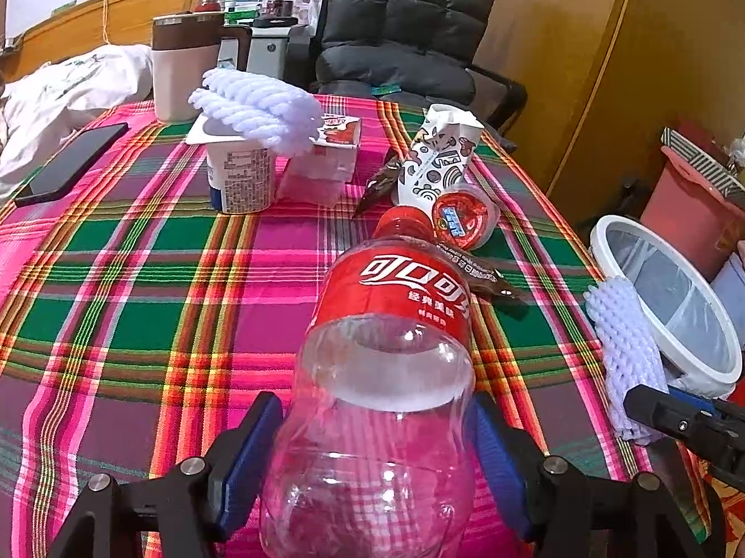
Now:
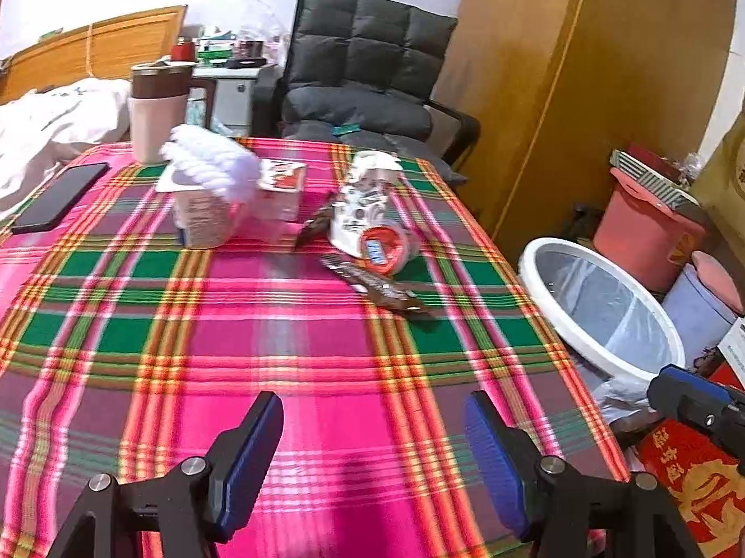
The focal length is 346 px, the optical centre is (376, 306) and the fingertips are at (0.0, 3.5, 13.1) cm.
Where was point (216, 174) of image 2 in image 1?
[263, 121]
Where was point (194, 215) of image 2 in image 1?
[231, 172]
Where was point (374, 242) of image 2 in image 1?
[450, 210]
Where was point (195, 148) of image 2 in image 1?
[234, 92]
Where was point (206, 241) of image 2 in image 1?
[246, 205]
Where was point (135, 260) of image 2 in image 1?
[158, 228]
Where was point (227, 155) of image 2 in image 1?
[278, 96]
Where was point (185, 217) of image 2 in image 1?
[221, 175]
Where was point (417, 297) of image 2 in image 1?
[504, 278]
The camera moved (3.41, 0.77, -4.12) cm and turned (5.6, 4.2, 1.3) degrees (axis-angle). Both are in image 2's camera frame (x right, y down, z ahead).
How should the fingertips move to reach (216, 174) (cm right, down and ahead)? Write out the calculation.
Same point in image 1: (263, 121)
Lens distortion: too large to triangulate
Estimated depth ≈ 19.6 cm
Right of the camera ≈ -10.4 cm
Down from the camera ≈ -8.6 cm
From the fingertips = (right, down, depth) - fingertips = (-10.4, -8.6, 19.6) - (0.0, 3.5, 13.1) = (-10.4, -12.1, 6.5) cm
Between the fingers? no
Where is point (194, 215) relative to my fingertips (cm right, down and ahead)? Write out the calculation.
Same point in image 1: (231, 172)
Lens distortion: too large to triangulate
Estimated depth ≈ 22.9 cm
Right of the camera ≈ -13.8 cm
Down from the camera ≈ -6.9 cm
From the fingertips = (right, down, depth) - fingertips = (-13.8, -6.9, 22.9) - (0.0, 3.5, 13.1) = (-13.8, -10.4, 9.8) cm
Between the fingers? no
